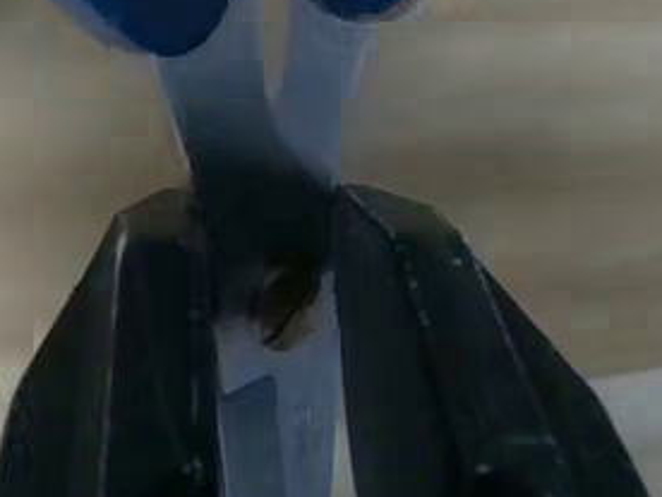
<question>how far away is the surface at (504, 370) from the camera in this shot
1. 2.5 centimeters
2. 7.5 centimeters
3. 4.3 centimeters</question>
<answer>2</answer>
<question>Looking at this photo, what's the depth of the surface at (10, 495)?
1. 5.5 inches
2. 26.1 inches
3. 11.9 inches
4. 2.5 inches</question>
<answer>4</answer>
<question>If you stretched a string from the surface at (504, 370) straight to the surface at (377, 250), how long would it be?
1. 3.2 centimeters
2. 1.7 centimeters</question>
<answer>2</answer>
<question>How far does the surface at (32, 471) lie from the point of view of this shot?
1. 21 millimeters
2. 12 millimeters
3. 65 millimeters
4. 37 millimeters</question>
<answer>3</answer>
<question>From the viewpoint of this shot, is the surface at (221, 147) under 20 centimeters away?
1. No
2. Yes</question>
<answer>2</answer>
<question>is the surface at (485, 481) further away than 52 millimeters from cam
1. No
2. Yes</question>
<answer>2</answer>
